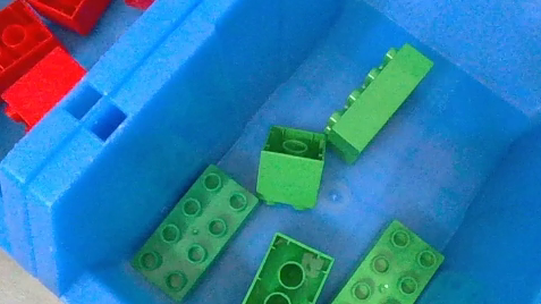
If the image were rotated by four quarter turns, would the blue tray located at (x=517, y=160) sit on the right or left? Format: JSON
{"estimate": "right"}
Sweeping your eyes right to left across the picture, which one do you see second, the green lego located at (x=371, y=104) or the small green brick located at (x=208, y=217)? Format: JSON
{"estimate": "the small green brick"}
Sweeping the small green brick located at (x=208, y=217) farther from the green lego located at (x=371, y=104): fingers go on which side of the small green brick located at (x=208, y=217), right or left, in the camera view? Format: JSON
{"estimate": "right"}
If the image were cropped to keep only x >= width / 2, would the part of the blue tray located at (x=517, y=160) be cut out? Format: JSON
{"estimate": "no"}
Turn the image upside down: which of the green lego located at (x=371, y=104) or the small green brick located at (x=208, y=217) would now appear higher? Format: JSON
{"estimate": "the small green brick"}
